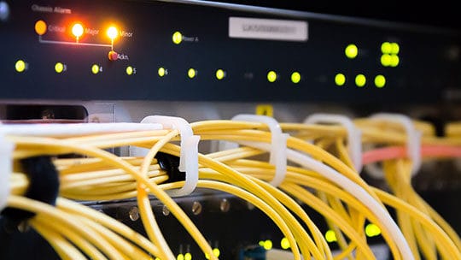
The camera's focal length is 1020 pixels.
The camera sees the white label sticker at column 268, row 29 at a depth of 67.9 centimeters.
